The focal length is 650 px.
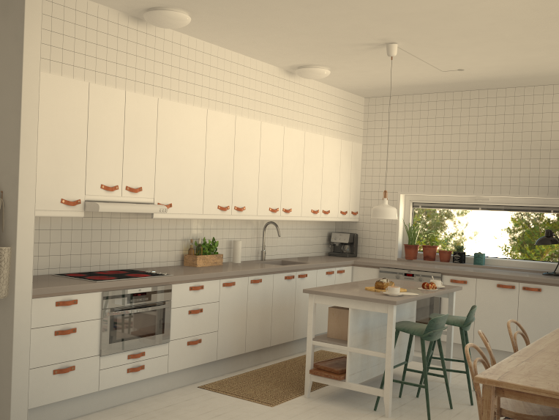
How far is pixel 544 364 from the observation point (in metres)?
3.34

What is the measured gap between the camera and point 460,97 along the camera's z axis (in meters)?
7.42

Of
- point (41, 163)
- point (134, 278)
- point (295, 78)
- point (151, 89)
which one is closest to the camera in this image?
point (41, 163)

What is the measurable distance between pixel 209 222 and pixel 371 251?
254 cm

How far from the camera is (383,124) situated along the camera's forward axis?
26.0ft

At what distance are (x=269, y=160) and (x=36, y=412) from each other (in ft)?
10.8

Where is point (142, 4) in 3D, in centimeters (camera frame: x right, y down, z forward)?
(-98, -146, 461)

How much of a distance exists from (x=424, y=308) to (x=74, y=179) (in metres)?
4.08

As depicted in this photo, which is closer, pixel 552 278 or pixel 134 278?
pixel 134 278

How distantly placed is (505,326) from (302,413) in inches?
109

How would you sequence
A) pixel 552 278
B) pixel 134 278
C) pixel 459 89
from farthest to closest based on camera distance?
pixel 459 89 → pixel 552 278 → pixel 134 278

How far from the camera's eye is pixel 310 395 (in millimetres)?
5219

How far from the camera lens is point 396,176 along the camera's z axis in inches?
308

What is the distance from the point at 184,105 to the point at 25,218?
6.30 ft

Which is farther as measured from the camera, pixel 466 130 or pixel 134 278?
pixel 466 130

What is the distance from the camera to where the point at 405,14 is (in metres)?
4.64

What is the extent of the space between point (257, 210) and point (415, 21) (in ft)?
7.78

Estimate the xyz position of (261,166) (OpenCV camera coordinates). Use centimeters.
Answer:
(-18, -42, 634)

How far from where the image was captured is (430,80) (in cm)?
688

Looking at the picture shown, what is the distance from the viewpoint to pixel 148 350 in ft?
15.9

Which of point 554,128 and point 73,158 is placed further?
point 554,128

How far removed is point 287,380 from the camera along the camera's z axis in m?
5.59

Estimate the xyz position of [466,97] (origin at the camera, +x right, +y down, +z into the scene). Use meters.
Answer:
(2.09, -1.25, 7.38)
